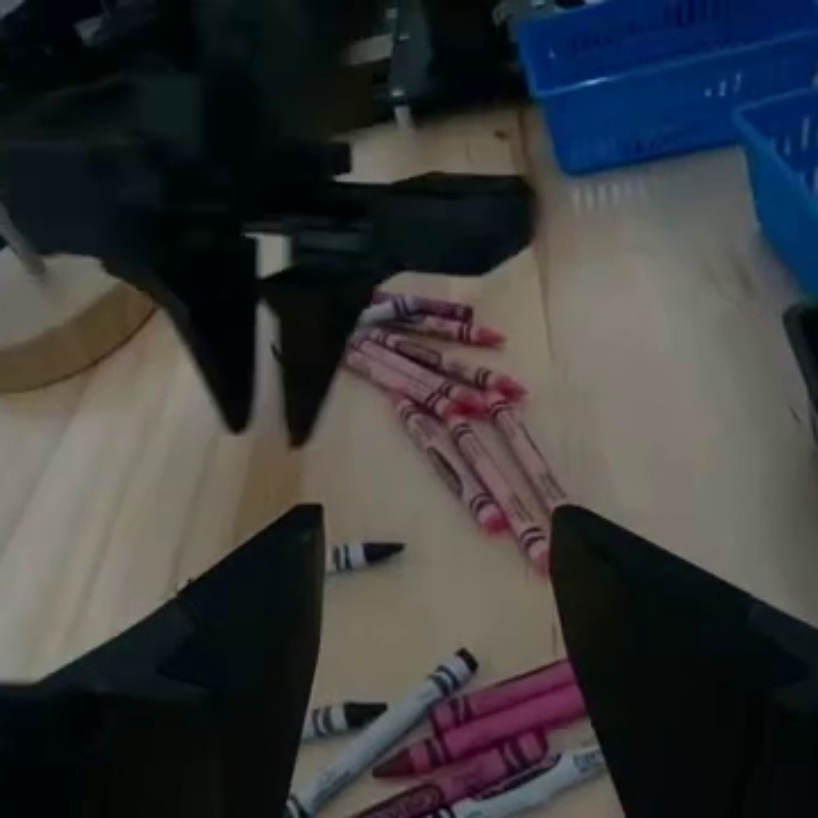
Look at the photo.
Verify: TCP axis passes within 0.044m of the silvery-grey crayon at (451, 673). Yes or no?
No

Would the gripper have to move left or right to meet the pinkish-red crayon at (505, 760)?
Right

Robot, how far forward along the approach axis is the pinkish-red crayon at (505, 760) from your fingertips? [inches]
2.8in

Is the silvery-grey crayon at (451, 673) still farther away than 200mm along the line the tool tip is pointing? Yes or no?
No

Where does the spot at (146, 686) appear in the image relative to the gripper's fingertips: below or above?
Below

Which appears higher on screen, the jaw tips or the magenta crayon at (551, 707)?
The jaw tips

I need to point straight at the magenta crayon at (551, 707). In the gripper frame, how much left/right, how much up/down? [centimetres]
Right: 4.2cm, down: 10.3cm

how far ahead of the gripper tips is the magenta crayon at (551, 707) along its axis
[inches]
3.2in

